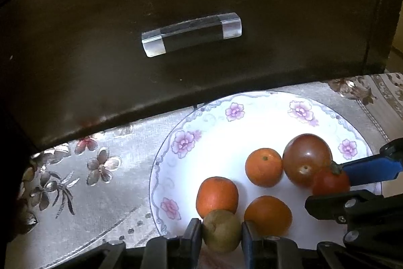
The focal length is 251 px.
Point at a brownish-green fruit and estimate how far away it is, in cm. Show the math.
Location: (222, 232)
Edges: (222, 209), (222, 253)
Size in the image = 253 - 209 = 44 px
True size ~ 2.7 cm
Distance from the camera = focal length * true size / size in the image = 251 * 2.7 / 44 = 15.4 cm
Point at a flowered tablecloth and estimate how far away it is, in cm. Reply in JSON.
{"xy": [86, 176], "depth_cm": 23.9}
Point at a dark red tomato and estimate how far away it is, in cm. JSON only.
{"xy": [308, 159], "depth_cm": 17.4}
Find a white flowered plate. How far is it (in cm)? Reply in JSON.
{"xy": [247, 115], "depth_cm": 24.0}
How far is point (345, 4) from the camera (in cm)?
20.8
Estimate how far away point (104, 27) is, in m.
0.18
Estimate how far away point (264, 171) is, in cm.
19.2
